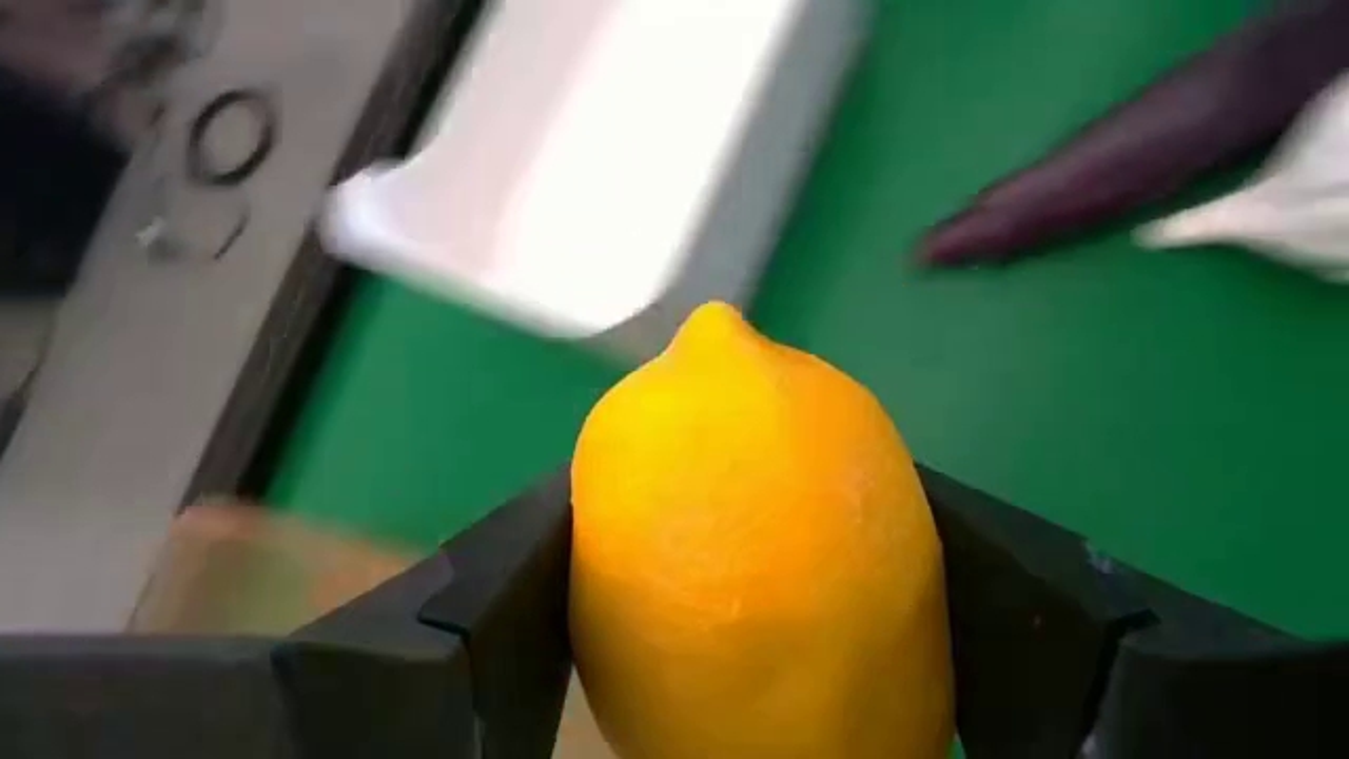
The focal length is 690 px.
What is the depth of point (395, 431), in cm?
31.5
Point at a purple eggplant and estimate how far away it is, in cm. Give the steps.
Pixel: (1219, 106)
Edge pixels: (1120, 105), (1174, 191)
Apparent size = √((1174 - 1120)² + (191 - 105)²) = 102 px
Real size ≈ 3.2 cm
Depth = focal length × real size / apparent size = 690 × 3.2 / 102 = 21.6 cm
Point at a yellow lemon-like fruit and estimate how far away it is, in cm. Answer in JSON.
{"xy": [761, 644], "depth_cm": 7.2}
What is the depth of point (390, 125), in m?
0.339
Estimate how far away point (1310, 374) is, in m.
0.208
